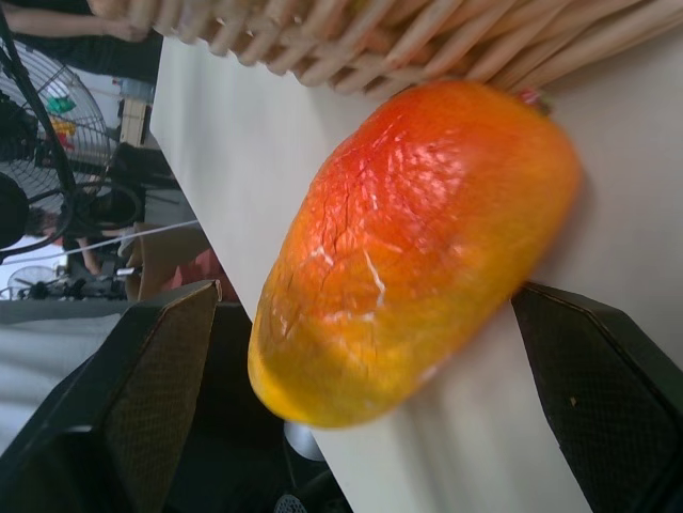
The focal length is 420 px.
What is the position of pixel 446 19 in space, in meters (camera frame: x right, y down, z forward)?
(0.021, -0.045, 0.079)

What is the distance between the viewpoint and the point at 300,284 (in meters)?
0.10

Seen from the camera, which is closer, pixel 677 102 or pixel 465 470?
pixel 677 102

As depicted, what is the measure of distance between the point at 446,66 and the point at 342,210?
3.9 cm

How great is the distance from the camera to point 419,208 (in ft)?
0.28

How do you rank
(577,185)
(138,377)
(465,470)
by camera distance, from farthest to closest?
1. (465,470)
2. (577,185)
3. (138,377)

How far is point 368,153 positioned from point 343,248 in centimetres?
2.1

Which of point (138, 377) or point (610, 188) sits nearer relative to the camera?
point (138, 377)

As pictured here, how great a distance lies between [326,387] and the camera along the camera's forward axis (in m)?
0.09

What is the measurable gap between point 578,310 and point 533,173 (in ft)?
0.09

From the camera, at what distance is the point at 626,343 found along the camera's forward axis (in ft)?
0.22

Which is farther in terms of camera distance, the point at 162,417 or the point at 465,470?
the point at 465,470

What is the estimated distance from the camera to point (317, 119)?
19.2cm

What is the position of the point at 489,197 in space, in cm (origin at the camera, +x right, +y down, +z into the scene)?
(2.9, -1.1, 8.0)

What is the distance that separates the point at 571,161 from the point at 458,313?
0.04 m

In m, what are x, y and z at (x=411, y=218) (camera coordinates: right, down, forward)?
(0.015, -0.007, 0.085)

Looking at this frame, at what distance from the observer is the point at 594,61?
8.9 centimetres

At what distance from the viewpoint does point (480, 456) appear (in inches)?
4.47

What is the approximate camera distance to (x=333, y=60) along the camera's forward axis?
96 millimetres

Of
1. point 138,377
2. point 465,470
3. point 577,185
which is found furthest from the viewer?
point 465,470

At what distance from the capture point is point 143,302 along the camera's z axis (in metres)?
0.08

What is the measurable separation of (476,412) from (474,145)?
7.3 centimetres

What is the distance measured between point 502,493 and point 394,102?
101 millimetres
